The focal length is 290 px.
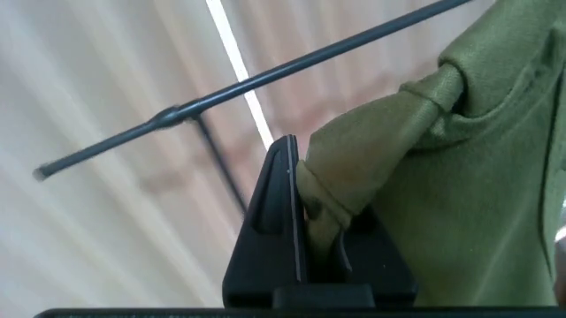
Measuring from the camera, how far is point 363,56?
780 millimetres

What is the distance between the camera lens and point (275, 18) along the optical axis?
69.8 cm

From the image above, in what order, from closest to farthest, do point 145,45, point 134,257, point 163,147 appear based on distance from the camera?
point 145,45 → point 163,147 → point 134,257

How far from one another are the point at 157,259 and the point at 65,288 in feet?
1.090

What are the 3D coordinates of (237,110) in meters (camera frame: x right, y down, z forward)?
(-0.112, -0.132, 0.789)

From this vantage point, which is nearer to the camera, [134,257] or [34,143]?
[34,143]

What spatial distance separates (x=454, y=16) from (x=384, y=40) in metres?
0.202

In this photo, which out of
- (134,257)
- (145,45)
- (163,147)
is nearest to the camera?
(145,45)

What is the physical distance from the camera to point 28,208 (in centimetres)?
82.1

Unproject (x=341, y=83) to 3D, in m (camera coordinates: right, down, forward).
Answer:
(0.174, -0.212, 0.810)

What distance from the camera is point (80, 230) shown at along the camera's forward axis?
0.881m

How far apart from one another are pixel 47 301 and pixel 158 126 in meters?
0.988

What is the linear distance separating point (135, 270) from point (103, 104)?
60.4 centimetres

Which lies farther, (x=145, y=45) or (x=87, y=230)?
(x=87, y=230)

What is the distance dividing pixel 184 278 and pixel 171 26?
0.863 metres

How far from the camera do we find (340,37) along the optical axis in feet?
2.432

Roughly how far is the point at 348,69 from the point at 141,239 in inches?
32.65

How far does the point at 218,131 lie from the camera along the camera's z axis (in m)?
0.825

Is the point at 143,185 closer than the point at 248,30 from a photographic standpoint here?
No

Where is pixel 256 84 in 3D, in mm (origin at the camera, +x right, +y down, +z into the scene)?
(-39, -127, 494)

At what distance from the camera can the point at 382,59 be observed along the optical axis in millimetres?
789

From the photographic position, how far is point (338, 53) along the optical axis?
0.509 m

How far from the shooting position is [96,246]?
36.44 inches
